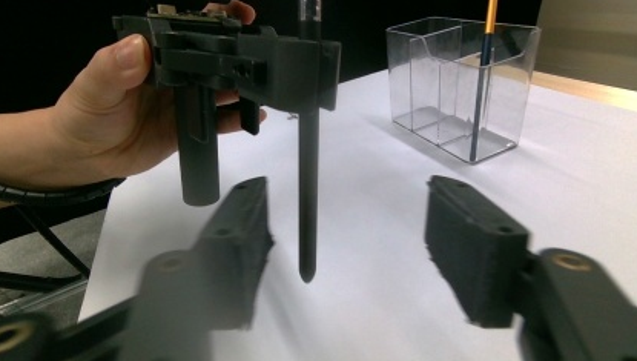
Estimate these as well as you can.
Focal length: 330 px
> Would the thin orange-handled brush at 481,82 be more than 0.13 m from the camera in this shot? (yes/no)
Yes.
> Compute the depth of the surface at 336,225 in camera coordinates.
Somewhere near 0.253 m.
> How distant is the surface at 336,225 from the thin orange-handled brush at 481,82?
About 0.153 m.
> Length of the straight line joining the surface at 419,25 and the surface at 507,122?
The distance is about 0.137 m.
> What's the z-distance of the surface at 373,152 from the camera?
Approximately 0.332 m.
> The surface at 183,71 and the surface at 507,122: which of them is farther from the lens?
The surface at 507,122 is more distant.
